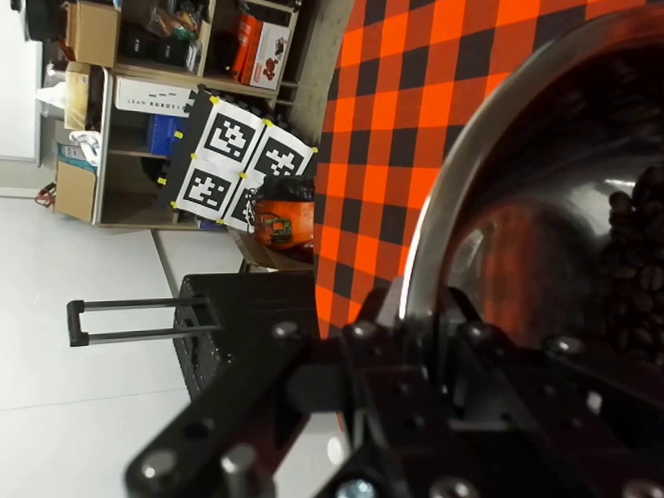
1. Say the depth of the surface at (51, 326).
approximately 186.0 cm
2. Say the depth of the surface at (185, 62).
approximately 228.5 cm
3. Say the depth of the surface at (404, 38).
approximately 54.8 cm
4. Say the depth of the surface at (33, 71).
approximately 255.7 cm
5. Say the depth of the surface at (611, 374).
approximately 11.3 cm
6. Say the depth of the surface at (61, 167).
approximately 227.2 cm
